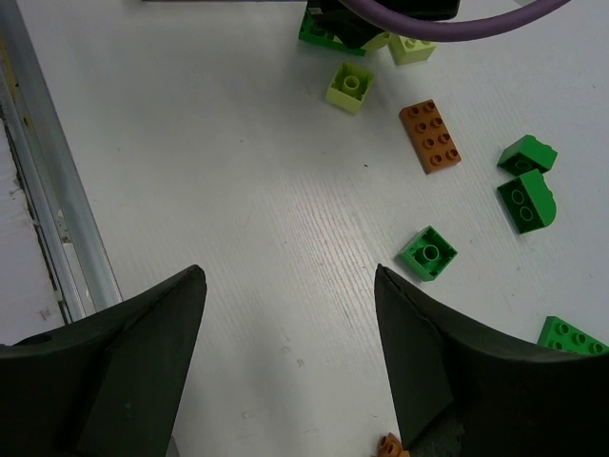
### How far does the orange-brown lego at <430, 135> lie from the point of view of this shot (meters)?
0.331 meters

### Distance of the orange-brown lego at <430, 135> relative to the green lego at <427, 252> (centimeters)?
10.7 centimeters

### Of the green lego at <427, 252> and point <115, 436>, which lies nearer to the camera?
Point <115, 436>

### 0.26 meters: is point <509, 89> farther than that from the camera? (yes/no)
Yes

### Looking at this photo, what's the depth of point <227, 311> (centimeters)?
29.2 centimeters

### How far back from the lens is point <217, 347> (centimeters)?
28.5 centimeters

